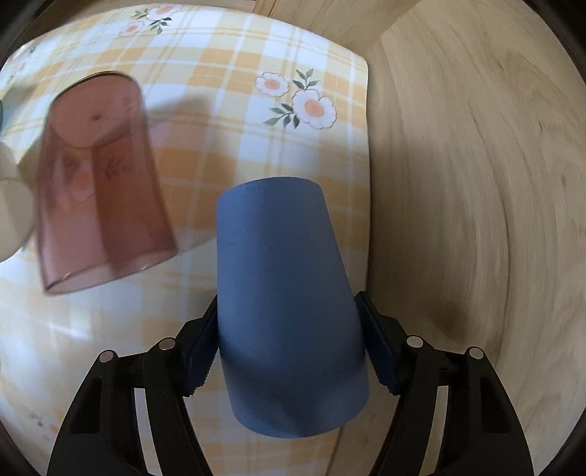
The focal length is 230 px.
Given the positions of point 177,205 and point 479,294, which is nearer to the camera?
point 479,294

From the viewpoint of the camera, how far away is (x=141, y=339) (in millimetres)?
106

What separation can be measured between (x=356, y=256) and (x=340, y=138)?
91 mm

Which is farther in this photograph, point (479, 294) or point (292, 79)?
point (292, 79)

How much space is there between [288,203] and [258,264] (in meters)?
0.02

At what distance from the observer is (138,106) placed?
0.11 metres

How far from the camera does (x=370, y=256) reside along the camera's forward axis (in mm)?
163

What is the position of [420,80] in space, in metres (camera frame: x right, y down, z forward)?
(0.096, -0.119, 0.112)

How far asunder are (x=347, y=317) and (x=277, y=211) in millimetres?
46

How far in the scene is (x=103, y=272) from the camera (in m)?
0.10

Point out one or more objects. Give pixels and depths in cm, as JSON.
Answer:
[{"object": "translucent brown cup", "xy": [98, 183], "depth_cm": 9.8}, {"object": "blue cup", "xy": [285, 307], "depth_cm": 7.2}, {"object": "wooden floor", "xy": [475, 183], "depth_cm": 8.3}]

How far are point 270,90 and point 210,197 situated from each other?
9.5cm

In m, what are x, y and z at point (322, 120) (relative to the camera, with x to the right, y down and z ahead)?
(0.025, -0.094, 0.154)

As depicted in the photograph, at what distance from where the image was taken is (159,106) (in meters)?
0.11

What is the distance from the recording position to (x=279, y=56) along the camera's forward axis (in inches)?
5.60

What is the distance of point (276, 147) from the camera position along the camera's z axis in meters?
0.14

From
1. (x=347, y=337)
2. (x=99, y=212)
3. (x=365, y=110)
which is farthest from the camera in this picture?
(x=365, y=110)

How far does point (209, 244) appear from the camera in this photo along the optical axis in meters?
0.12
